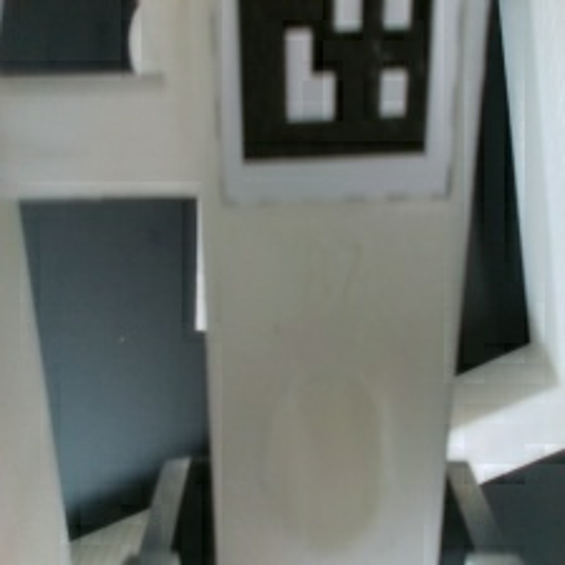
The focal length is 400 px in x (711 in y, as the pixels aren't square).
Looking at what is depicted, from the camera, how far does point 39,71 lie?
0.220m

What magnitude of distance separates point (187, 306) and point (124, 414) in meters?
0.059

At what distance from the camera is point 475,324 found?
221mm

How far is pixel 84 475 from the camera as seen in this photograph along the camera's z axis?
25.8cm

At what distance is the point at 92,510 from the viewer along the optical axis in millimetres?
261

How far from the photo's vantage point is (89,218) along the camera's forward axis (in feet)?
0.758

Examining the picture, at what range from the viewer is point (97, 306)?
239 mm

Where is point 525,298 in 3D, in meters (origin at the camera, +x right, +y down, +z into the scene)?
(0.129, 0.006, 0.215)

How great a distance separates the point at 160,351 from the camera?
240mm

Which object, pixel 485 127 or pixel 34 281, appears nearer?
pixel 485 127

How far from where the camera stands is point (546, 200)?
0.181 meters

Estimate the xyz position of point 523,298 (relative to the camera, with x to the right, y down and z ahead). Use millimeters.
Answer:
(128, 6, 217)

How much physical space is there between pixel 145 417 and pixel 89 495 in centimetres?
5.2

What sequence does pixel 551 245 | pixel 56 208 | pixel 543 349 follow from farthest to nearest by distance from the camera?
pixel 56 208, pixel 543 349, pixel 551 245

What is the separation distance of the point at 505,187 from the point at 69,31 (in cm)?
23.7

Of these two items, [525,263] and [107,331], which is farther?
[107,331]

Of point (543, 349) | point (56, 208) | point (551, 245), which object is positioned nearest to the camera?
point (551, 245)

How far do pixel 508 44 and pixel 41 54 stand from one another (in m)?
0.243

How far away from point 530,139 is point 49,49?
24.8cm

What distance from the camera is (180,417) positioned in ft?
0.807

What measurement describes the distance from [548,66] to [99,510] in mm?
286

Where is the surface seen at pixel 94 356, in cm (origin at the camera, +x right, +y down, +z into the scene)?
(-11.7, 2.7, 24.4)
